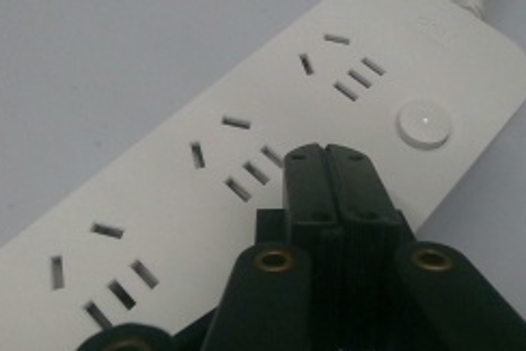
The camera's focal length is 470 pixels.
**Is the round button wider than 3 cm in width?
[a] Yes
[b] No**
b

**Looking through the camera, how would the round button at pixel 425,125 have to move, left/right, up/down and forward/back, to end up at the power strip at pixel 391,78?**
Left 0.7 cm; up 1.4 cm; forward 0.9 cm.

